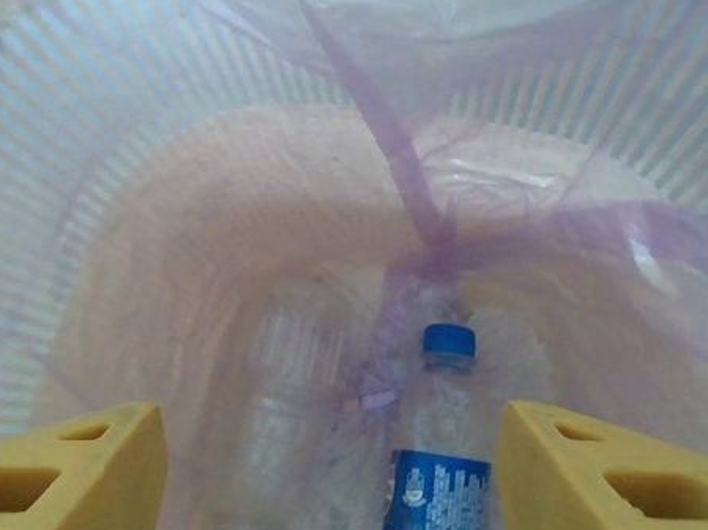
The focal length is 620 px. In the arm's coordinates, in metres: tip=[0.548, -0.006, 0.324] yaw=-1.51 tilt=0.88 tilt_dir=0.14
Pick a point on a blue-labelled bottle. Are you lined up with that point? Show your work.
Blue-labelled bottle: at (439, 470)
Spot straight below the gripper: (385, 460)
Gap right in the image ≈ 0.029 m
Gap up in the image ≈ -0.005 m
Image right, in the arm's axes = (cos(yaw), sin(yaw)) = (cos(-1.51), sin(-1.51)) = (0.061, -0.998)
Image up, in the arm's axes = (-sin(yaw), cos(yaw)) = (0.998, 0.061)
Move = gap right × image right + gap up × image up = 0.029 × (0.061, -0.998) + (-0.005) × (0.998, 0.061) = (-0.003, -0.029) m
Goal = tip + move = (0.548, -0.006) + (-0.003, -0.029) = (0.545, -0.035) m
Length of the move = √((-0.003)² + (-0.029)²) = 0.029 m
Lined up (within 0.02 m)? 0.029 ≥ 0.02, so no
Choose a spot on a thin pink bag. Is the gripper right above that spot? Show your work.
Thin pink bag: at (410, 147)
Spot straight below the gripper: (385, 460)
Gap right in the image ≈ 0.018 m
Gap up in the image ≈ 0.117 m
Image right, in the arm's axes = (cos(yaw), sin(yaw)) = (cos(-1.51), sin(-1.51)) = (0.061, -0.998)
Image up, in the arm's axes = (-sin(yaw), cos(yaw)) = (0.998, 0.061)
Move = gap right × image right + gap up × image up = 0.018 × (0.061, -0.998) + 0.117 × (0.998, 0.061) = (0.118, -0.011) m
Goal = tip + move = (0.548, -0.006) + (0.118, -0.011) = (0.666, -0.017) m
Length of the move = √(0.118² + (-0.011)²) = 0.119 m
Lined up (within 0.02 m)? 0.119 ≥ 0.02, so no
